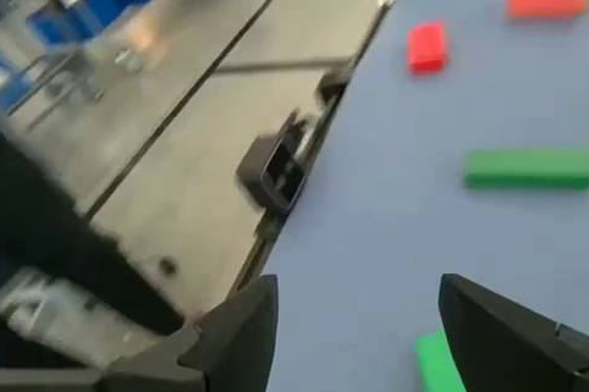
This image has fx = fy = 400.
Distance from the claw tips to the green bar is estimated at 20 centimeters.
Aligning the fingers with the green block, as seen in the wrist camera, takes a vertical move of 8 centimeters down.
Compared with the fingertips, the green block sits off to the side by 5 centimeters to the right.
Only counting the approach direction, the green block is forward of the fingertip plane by 5 centimeters.
